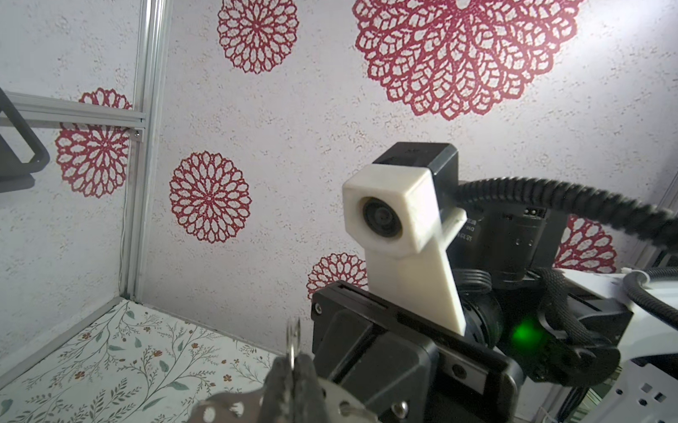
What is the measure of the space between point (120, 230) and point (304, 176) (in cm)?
46.4

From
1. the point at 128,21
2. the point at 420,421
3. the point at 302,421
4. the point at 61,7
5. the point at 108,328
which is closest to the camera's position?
the point at 302,421

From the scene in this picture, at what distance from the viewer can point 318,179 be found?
2.019 feet

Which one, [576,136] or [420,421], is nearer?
[420,421]

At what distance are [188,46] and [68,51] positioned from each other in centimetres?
22.1

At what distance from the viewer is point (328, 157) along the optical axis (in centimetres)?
60.5

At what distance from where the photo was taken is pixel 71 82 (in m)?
0.404

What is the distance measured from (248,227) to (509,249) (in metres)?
0.555

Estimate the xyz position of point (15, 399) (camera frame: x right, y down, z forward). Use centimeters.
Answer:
(-49.3, 27.2, 35.5)

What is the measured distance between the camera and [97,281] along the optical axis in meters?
0.571

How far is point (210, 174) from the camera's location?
24.27 inches

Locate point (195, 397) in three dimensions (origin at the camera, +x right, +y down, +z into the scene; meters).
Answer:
(-0.259, 0.314, 0.472)

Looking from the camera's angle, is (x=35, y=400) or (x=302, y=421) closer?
(x=302, y=421)

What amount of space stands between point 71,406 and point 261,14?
727 mm

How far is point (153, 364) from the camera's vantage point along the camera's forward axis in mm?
496

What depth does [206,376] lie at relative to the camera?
518 millimetres

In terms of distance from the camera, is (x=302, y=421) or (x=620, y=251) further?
(x=620, y=251)

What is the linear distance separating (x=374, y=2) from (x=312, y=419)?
2.080ft

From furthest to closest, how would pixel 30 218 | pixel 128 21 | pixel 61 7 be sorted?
pixel 128 21
pixel 30 218
pixel 61 7

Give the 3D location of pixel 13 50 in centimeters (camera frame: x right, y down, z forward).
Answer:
(-44.1, -20.7, 31.2)

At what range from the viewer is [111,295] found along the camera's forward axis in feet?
2.046

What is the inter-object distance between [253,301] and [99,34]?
1.970ft

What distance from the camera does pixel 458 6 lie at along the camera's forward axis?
546mm
